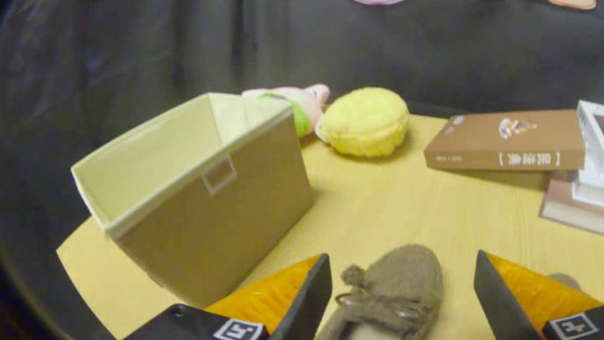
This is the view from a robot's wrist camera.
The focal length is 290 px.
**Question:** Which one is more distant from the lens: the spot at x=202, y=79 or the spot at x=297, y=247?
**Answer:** The spot at x=202, y=79.

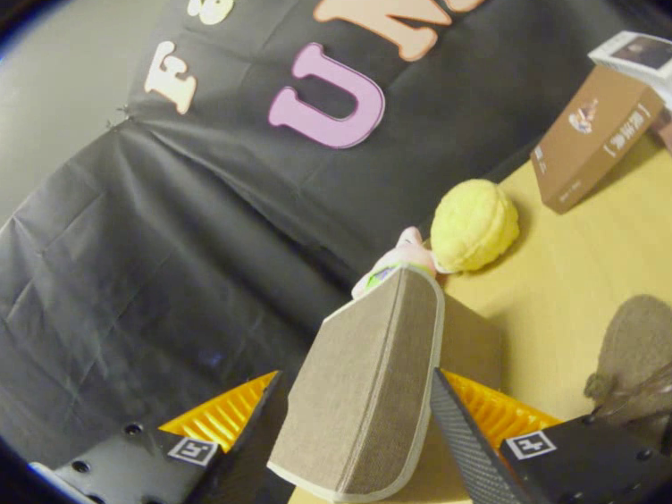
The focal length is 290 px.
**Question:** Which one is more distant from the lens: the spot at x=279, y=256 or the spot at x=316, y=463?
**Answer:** The spot at x=279, y=256.

